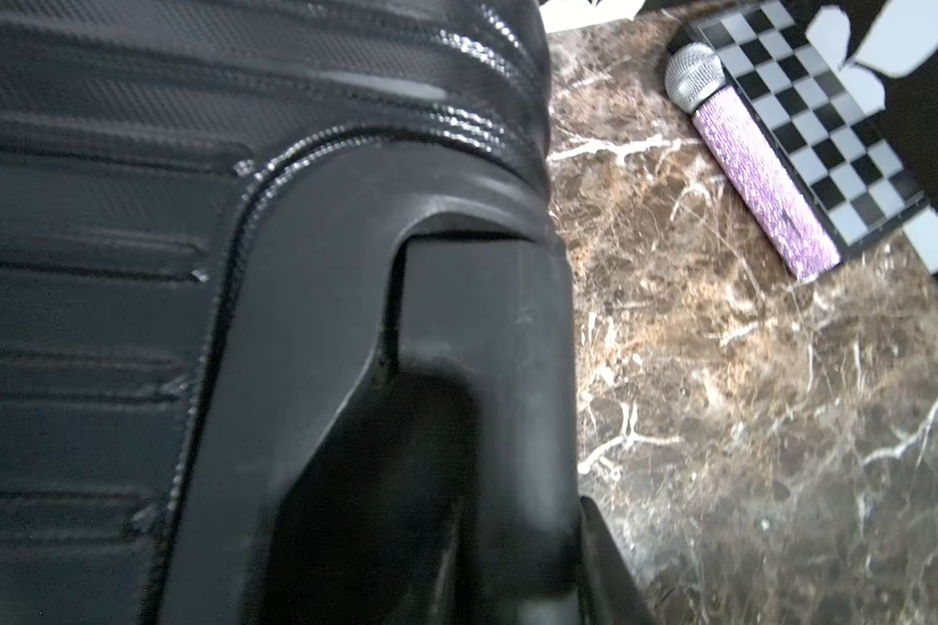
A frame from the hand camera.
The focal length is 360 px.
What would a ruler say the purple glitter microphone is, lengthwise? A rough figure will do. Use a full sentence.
Based on the photo, the length of the purple glitter microphone is estimated at 24 centimetres.
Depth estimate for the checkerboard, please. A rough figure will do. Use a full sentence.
The distance from the camera to the checkerboard is 37 centimetres.
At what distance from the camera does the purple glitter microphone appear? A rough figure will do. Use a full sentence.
The range from the camera to the purple glitter microphone is 36 centimetres.
